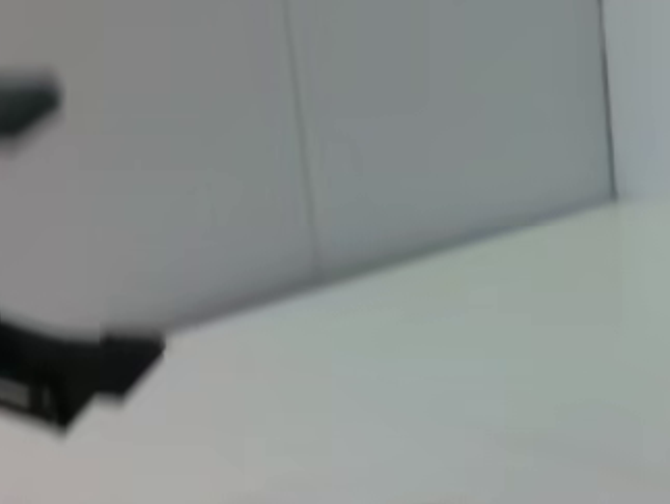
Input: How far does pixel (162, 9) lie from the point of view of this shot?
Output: 1013mm
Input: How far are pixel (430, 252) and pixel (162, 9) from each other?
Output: 370mm
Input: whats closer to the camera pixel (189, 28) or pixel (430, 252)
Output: Pixel (189, 28)
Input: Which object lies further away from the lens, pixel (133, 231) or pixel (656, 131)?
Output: Pixel (656, 131)
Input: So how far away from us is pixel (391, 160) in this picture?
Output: 1184mm
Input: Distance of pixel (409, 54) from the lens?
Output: 1178mm
